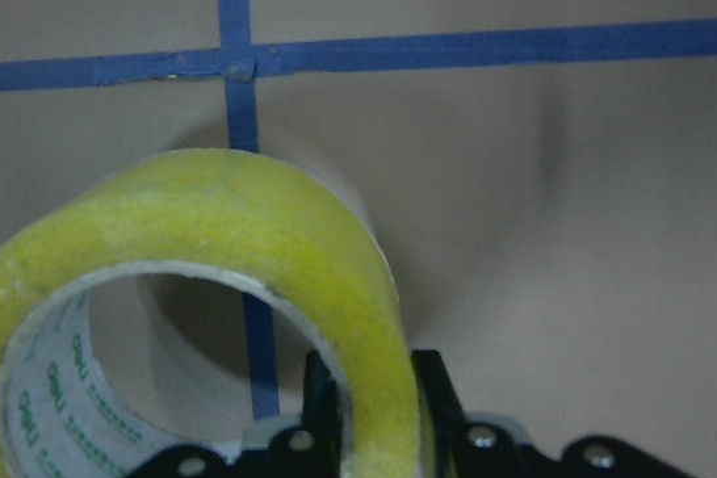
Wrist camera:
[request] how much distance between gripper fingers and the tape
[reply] 8.4 centimetres
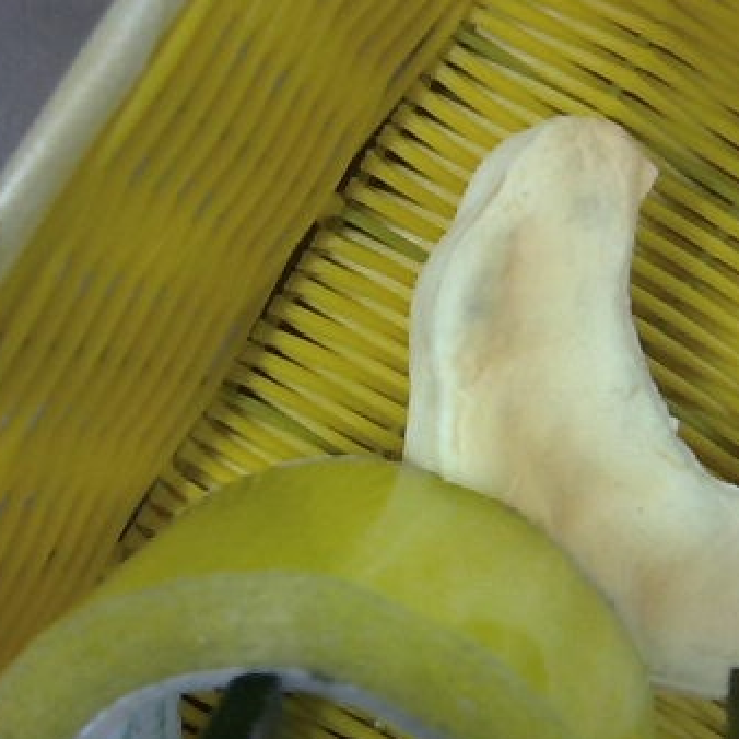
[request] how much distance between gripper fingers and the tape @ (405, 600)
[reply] 3.3 centimetres
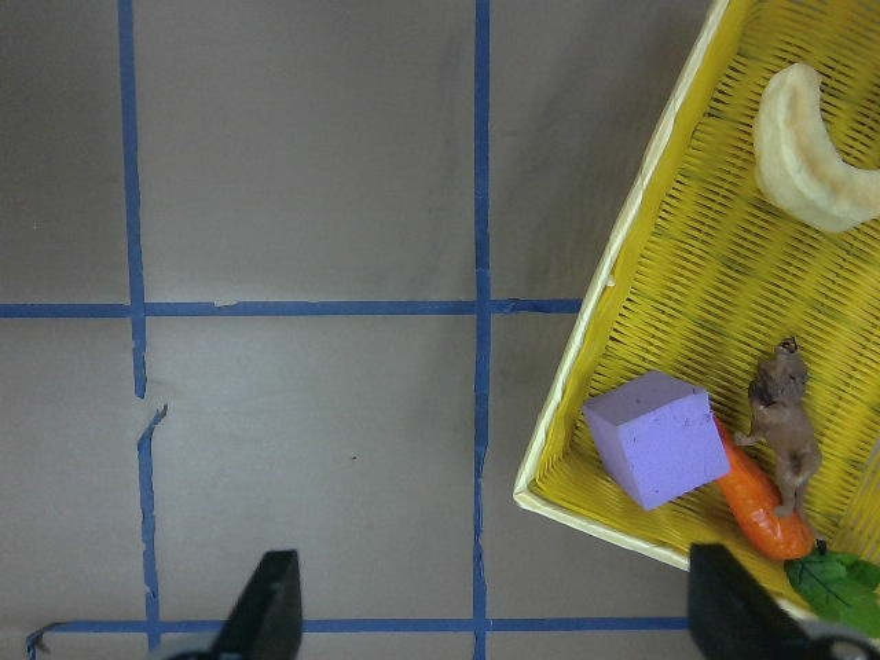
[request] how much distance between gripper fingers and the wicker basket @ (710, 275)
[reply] 34.6 centimetres
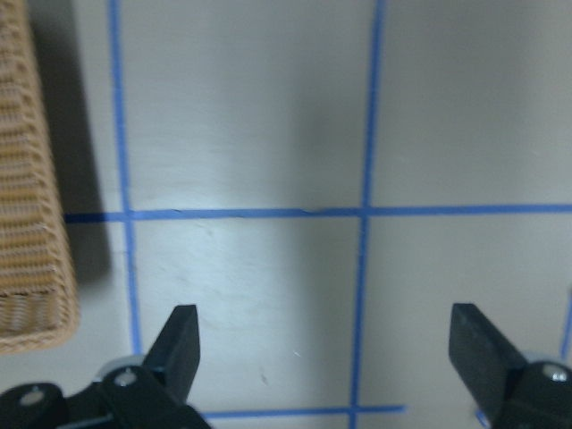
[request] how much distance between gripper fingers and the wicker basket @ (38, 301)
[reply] 36.7 centimetres
